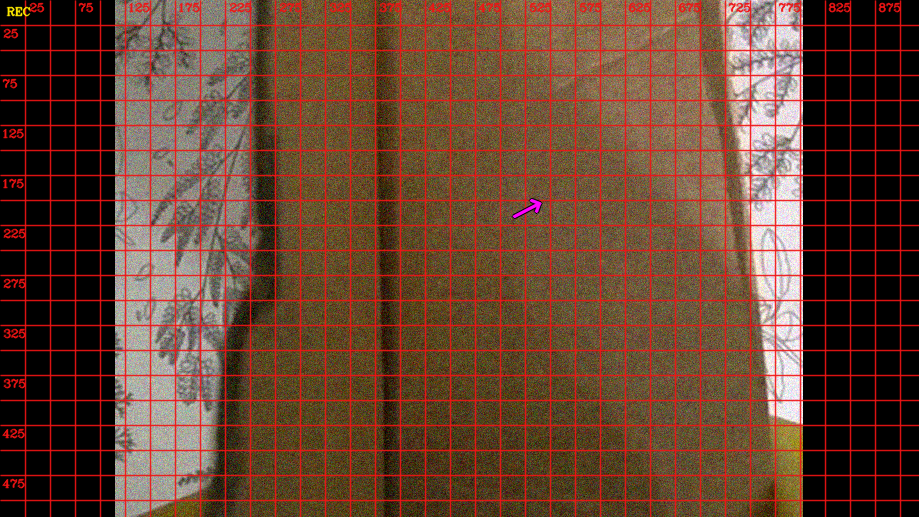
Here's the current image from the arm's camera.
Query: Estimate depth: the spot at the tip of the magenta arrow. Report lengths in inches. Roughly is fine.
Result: 3
